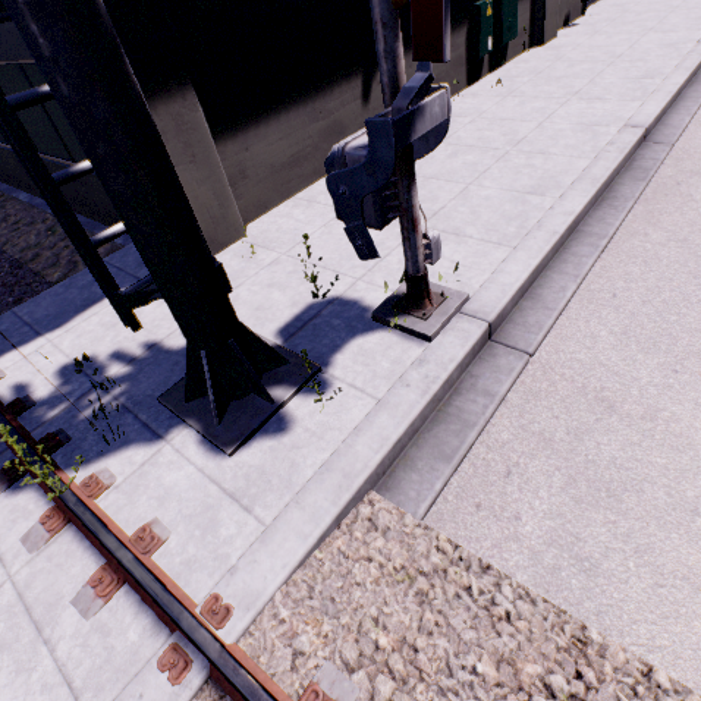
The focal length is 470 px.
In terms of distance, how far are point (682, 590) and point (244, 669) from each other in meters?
2.47

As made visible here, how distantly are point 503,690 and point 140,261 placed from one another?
240 inches

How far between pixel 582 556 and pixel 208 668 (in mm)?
2268

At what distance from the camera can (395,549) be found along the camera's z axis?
315cm

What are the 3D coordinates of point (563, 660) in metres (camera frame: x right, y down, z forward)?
(1.12, 1.60, 2.59)

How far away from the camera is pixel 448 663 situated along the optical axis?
264 centimetres

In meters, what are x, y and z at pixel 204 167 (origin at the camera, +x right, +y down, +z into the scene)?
(-1.78, -2.25, 5.58)

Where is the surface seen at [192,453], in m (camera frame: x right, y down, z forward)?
(-1.24, 0.79, 3.85)

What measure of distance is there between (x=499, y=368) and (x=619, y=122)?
218 inches

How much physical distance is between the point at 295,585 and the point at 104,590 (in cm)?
121

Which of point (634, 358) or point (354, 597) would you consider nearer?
point (354, 597)

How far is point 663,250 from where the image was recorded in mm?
4964

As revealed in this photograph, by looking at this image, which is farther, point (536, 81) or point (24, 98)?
point (536, 81)

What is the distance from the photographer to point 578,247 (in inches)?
203

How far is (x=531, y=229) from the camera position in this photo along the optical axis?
17.1 ft

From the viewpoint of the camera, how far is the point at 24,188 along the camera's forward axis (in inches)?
381

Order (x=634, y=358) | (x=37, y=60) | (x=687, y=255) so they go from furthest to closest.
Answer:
1. (x=687, y=255)
2. (x=634, y=358)
3. (x=37, y=60)

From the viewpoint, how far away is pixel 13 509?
12.5 feet

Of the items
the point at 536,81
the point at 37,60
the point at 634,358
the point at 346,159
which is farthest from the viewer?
the point at 536,81

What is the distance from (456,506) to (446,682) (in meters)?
1.06

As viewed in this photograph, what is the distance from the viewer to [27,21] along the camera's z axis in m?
2.18

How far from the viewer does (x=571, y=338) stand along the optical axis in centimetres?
431
